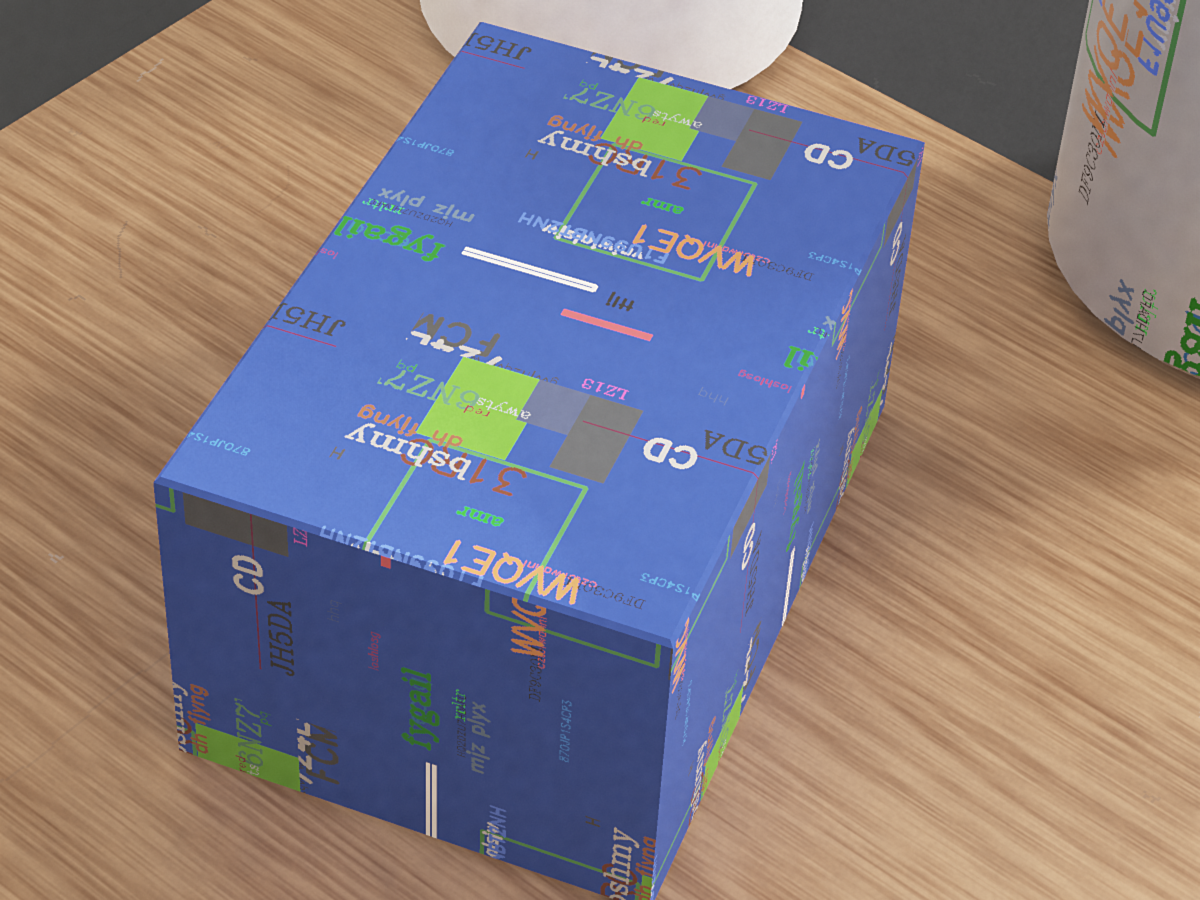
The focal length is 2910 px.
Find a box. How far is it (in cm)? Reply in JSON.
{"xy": [538, 457], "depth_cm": 42.2}
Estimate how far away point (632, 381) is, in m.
0.434
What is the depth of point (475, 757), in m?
0.431
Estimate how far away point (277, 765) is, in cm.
45.1
